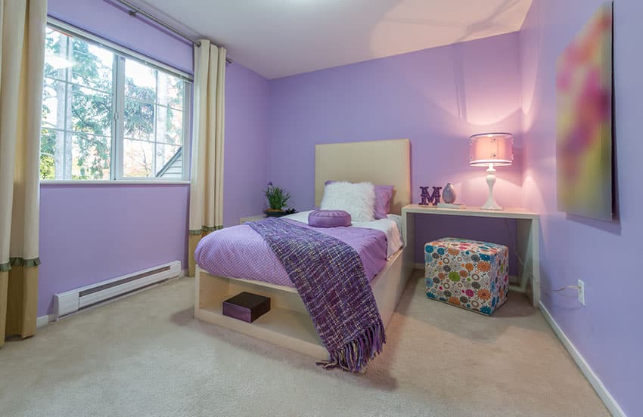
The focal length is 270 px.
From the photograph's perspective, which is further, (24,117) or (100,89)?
(100,89)

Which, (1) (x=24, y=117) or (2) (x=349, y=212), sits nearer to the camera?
(1) (x=24, y=117)

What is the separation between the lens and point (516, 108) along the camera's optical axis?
2.64 m

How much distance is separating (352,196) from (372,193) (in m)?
0.22

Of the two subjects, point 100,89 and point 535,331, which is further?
point 100,89

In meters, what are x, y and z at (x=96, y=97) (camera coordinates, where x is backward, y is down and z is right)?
(-2.14, -0.88, -1.77)

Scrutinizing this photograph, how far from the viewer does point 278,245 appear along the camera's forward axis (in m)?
1.53

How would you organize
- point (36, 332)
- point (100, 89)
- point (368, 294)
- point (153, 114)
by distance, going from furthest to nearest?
point (153, 114)
point (100, 89)
point (36, 332)
point (368, 294)

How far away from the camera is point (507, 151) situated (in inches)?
92.7

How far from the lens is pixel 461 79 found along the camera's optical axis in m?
2.82

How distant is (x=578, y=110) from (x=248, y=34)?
2.74 m

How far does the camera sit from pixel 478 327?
175 cm

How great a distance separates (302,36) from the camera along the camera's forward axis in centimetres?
275

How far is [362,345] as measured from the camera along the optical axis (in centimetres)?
130

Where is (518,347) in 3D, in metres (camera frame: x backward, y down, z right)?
(-1.53, 0.78, 1.11)

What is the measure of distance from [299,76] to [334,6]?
1.45 metres

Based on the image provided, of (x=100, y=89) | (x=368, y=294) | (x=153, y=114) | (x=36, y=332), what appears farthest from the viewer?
(x=153, y=114)

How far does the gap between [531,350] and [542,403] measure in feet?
1.45

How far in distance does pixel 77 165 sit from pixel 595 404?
3.32 m

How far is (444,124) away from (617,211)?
2034mm

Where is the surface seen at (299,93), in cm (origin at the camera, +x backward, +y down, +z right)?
(-367, -156, -29)

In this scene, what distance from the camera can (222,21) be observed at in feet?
8.23

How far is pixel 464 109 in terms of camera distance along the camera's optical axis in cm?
282
